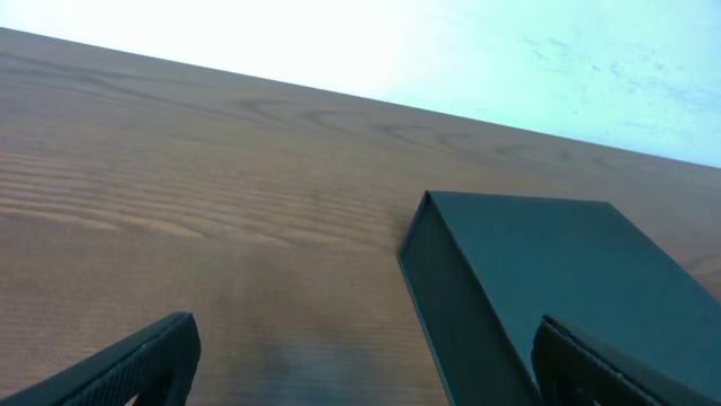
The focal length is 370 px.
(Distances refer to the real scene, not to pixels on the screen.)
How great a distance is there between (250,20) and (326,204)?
332 millimetres

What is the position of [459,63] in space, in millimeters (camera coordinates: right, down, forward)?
(159, -231, 605)

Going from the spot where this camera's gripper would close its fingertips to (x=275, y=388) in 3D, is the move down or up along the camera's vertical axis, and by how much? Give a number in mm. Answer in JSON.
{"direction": "down", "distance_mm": 82}

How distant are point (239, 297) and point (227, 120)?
261 millimetres

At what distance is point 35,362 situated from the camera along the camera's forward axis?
0.675ft

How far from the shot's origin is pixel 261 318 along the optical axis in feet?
0.857

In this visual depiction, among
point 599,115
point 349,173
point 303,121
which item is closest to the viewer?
point 349,173

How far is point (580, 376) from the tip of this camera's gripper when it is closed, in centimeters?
5.0

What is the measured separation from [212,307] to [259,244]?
7.0 cm

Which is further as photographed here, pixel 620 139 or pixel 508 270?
pixel 620 139

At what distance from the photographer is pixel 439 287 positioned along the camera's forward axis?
0.274 metres

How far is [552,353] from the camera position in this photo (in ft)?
0.283

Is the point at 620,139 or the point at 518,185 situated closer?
the point at 518,185

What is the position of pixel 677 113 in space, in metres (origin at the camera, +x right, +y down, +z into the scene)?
(0.629, -0.180, 0.724)

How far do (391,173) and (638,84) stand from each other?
553 millimetres

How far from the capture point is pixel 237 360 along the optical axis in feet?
0.770

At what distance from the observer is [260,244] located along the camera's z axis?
31.3 cm

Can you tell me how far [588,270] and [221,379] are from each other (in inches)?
10.24

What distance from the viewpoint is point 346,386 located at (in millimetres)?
240

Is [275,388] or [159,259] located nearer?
[275,388]

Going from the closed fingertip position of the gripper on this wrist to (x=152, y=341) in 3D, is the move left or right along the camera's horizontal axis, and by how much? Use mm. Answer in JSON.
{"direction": "left", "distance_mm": 43}

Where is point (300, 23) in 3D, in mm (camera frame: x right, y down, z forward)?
(-94, -267, 539)

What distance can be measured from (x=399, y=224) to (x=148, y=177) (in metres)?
0.247

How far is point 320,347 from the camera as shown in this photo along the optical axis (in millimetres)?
256

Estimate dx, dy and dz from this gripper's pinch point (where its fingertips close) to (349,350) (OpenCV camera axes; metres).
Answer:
(-0.009, 0.071, 0.165)

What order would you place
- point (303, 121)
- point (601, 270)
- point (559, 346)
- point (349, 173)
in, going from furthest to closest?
1. point (303, 121)
2. point (349, 173)
3. point (601, 270)
4. point (559, 346)

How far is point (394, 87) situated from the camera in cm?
61.6
